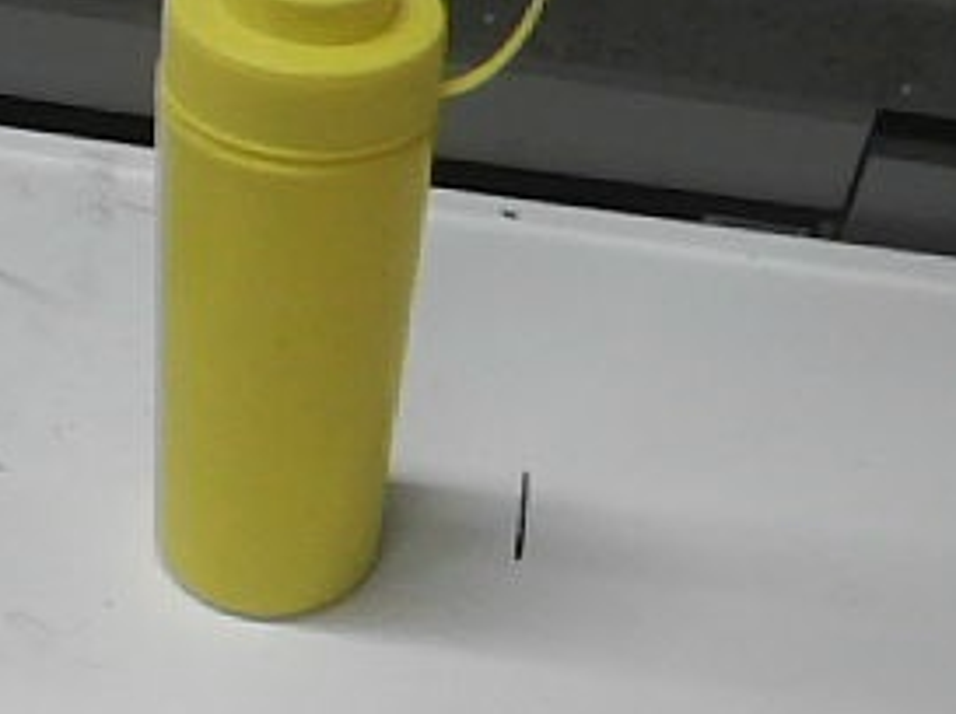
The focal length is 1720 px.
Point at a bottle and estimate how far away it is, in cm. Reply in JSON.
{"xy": [299, 96], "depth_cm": 34.7}
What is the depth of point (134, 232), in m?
0.580
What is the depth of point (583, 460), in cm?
51.8
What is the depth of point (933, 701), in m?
0.460
